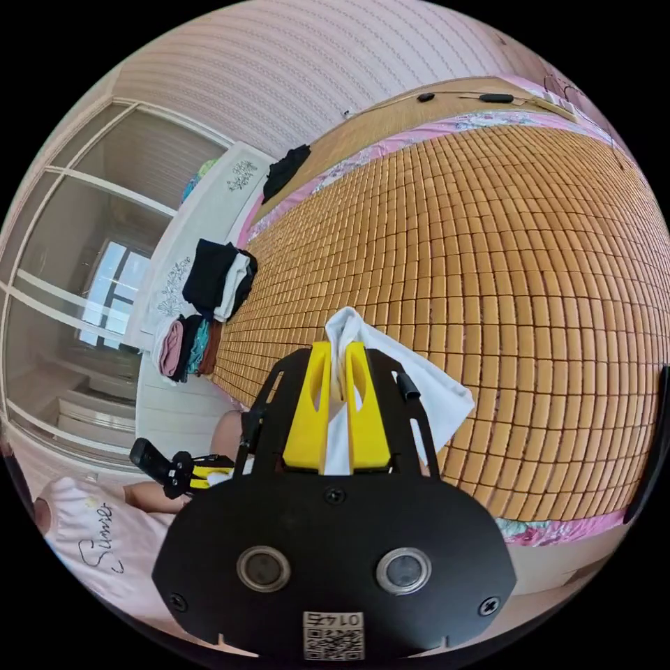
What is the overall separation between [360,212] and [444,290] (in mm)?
391

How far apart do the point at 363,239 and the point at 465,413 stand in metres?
0.47

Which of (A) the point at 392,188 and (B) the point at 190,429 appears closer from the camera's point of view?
(A) the point at 392,188

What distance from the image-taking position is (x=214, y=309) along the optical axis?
881 millimetres

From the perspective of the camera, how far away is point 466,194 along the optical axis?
308mm

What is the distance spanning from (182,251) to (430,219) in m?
1.71

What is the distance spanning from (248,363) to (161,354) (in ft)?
1.80

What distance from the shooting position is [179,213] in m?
1.09

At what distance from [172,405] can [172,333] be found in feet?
3.34

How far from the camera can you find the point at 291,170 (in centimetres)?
121.0

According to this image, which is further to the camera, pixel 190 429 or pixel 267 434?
pixel 190 429

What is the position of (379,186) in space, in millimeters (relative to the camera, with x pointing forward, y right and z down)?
(498, 141, -493)

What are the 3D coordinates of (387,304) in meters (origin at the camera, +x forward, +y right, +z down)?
(0.385, 0.108, -0.076)

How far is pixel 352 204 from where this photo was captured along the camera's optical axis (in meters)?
0.56

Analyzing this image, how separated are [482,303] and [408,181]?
0.43 meters

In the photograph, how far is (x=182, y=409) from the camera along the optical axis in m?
1.40

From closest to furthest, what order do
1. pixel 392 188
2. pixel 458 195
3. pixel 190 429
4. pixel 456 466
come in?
pixel 456 466
pixel 458 195
pixel 392 188
pixel 190 429

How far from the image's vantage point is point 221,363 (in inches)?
36.82

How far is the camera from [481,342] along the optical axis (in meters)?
0.25

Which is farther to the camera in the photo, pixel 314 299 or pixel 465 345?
pixel 314 299

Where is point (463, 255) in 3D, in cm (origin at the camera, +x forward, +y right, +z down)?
(30.1, 24.2, -16.3)

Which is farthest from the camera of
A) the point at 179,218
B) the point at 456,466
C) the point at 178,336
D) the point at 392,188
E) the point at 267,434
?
the point at 179,218

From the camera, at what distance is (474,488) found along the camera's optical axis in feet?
0.65
